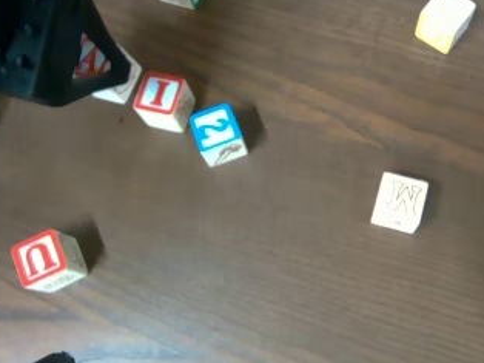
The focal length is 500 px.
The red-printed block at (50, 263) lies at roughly 12.6 in from the camera.
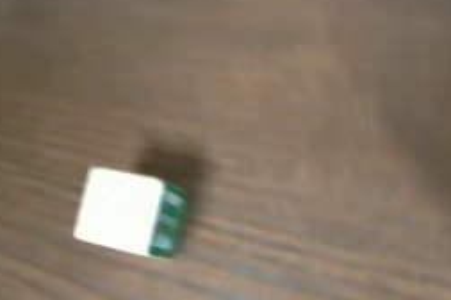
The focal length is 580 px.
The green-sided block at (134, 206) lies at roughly 8.8 in from the camera.
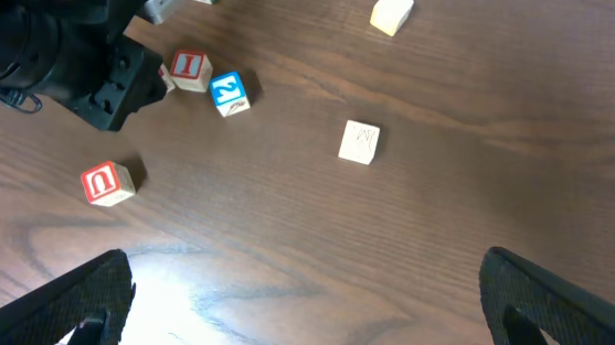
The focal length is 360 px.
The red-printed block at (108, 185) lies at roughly 12.6 in from the camera.
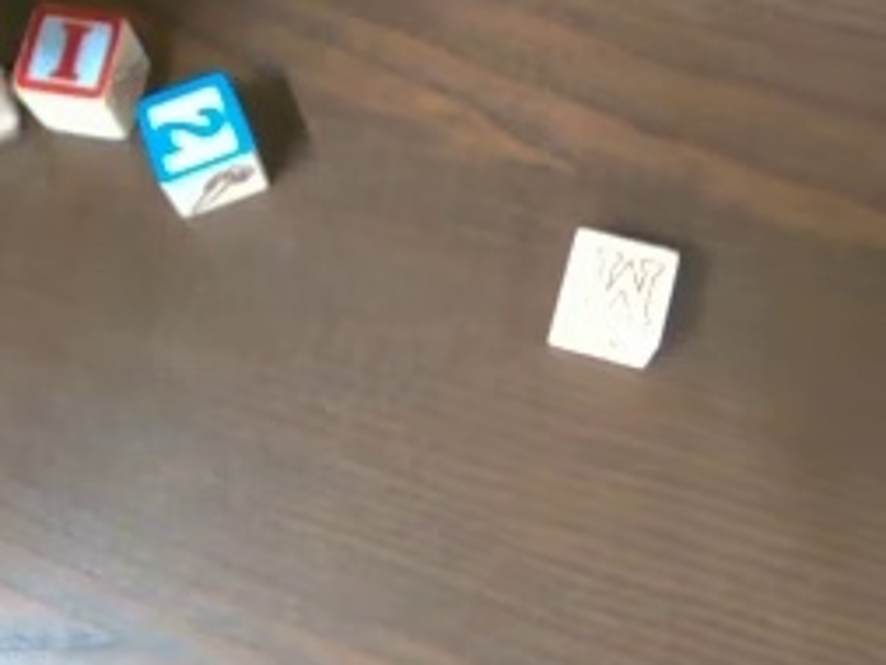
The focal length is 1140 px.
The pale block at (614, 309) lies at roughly 12.7 in from the camera.
